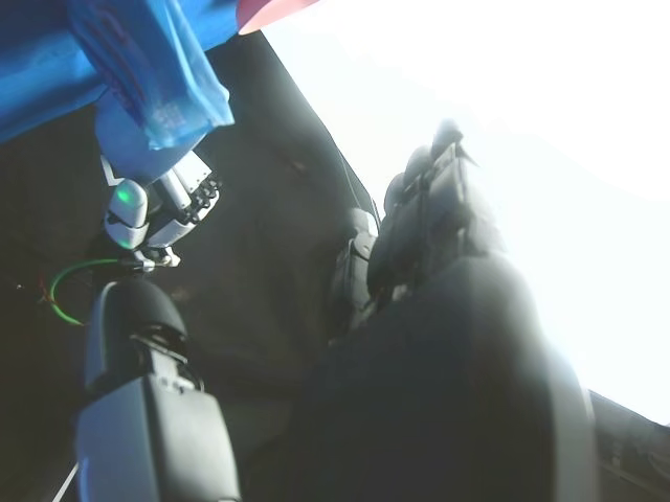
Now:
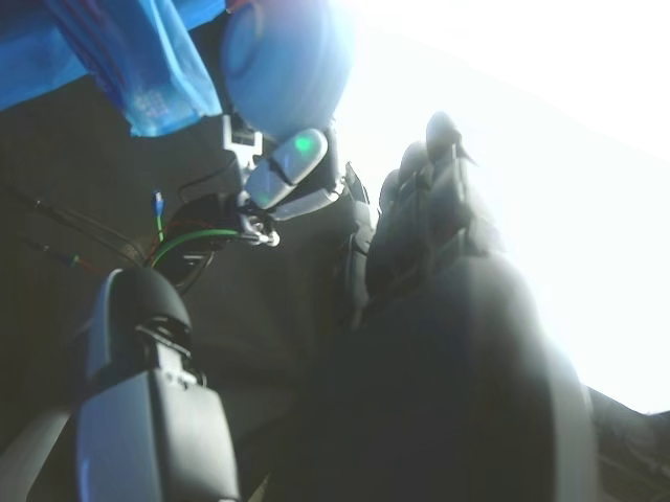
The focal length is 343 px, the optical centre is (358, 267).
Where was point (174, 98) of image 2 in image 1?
[190, 110]
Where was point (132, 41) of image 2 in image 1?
[152, 58]
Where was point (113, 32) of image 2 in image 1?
[135, 51]
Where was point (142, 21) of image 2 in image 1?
[162, 40]
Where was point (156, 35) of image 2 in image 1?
[174, 52]
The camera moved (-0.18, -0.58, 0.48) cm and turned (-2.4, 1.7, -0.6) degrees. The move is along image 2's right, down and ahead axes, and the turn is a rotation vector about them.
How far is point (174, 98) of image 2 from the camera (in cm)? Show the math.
Match in image 1: (190, 110)
Lens distortion: small
With the camera's turn undone = (190, 110) rotated by (2.4, -1.7, 0.6) degrees = (175, 88)
Disparity in y = 88 - 98 = -10 px
Pixels from centre = 88 - 267 = -179 px
Depth = (focal length * move down - pixels from centre * move ahead) / disparity = (343 * (-0.58) - (-179) * 0.48) / (-10) = (-198.94 - (-85.92)) / (-10) = -113.02 / (-10) = 11.3 cm
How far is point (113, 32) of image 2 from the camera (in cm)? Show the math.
Match in image 1: (135, 51)
Lens distortion: small
With the camera's turn undone = (135, 51) rotated by (2.4, -1.7, 0.6) degrees = (116, 23)
Disparity in y = 23 - 32 = -9 px, too small to triangulate
Depth ≈ 10.9 cm
